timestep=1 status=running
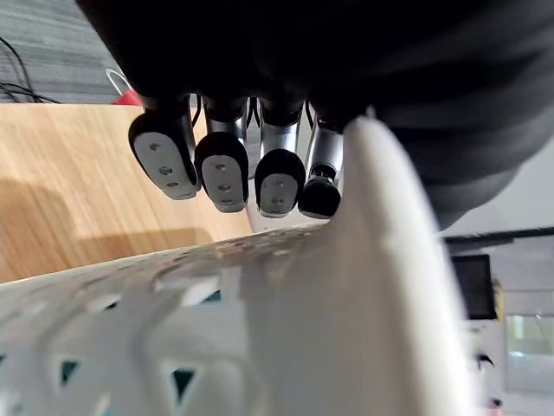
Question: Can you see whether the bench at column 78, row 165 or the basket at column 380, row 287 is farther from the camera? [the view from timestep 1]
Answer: the bench

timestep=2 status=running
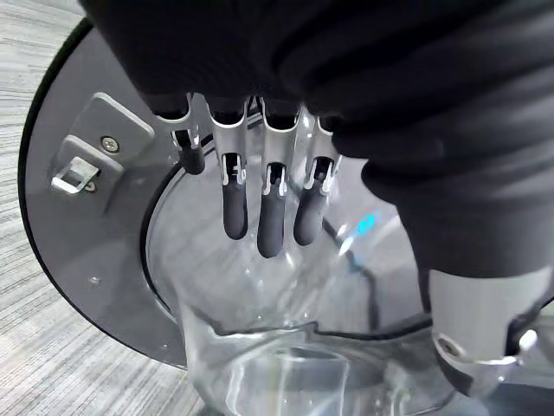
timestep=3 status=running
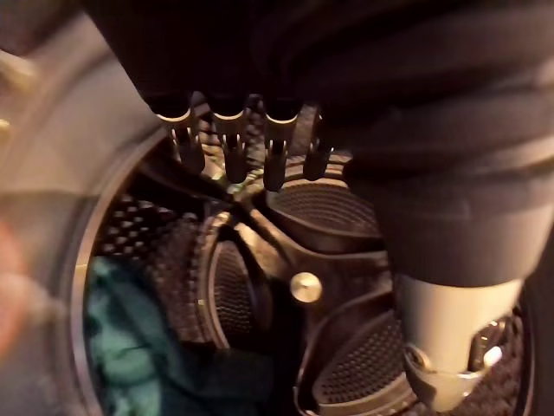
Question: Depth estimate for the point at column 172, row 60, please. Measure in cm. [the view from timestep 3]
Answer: 7.1 cm

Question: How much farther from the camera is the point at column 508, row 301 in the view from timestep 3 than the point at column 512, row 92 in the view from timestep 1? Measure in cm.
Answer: 3.1 cm

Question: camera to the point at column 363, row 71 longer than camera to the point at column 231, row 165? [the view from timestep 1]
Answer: no

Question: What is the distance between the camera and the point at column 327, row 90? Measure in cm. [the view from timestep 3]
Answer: 6.1 cm

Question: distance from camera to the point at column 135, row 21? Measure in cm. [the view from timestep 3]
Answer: 6.0 cm

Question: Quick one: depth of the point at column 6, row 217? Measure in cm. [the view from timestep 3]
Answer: 17.5 cm

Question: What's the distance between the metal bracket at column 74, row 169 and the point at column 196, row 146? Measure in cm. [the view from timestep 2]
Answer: 10.7 cm

